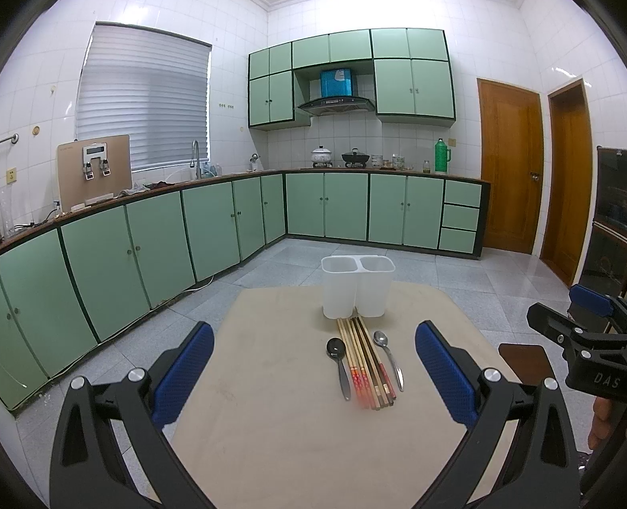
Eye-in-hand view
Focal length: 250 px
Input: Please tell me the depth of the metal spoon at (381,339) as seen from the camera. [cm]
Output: 44.3
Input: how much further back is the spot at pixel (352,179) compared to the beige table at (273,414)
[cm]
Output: 201.7
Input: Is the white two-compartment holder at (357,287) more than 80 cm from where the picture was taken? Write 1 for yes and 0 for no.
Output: 0
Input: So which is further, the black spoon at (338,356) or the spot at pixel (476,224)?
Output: spot at pixel (476,224)
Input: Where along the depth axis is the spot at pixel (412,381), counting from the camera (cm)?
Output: 34.0
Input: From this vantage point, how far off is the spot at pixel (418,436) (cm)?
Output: 24.1
